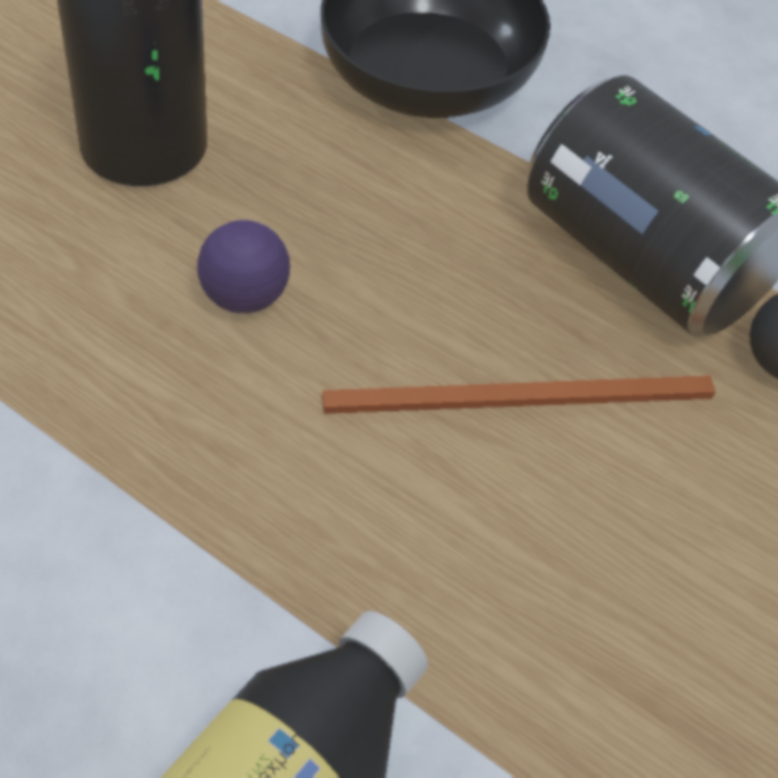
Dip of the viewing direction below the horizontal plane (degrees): 54 deg
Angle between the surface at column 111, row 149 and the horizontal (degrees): 90 deg
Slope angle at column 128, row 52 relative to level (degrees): 90 deg
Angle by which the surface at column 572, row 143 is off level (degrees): 49 deg
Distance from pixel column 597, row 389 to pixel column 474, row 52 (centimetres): 23 centimetres
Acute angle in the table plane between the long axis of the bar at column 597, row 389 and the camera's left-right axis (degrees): 7 deg
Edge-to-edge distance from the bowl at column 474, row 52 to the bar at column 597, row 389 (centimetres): 16 centimetres
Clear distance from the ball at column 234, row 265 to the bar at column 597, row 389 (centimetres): 5 centimetres
